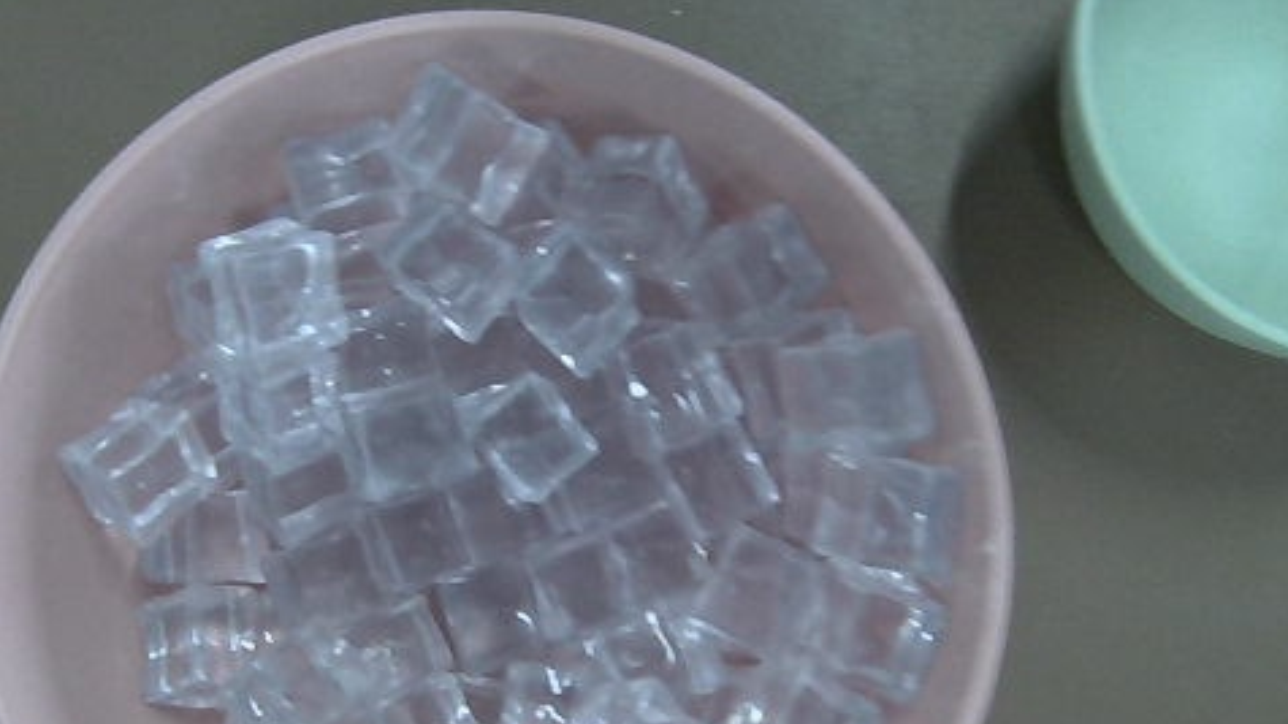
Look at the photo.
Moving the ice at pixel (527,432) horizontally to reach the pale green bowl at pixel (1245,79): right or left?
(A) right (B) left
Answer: (A)
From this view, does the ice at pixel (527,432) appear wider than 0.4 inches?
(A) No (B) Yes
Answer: (B)
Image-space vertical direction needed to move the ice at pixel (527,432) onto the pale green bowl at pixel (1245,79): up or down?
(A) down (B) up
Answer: (B)
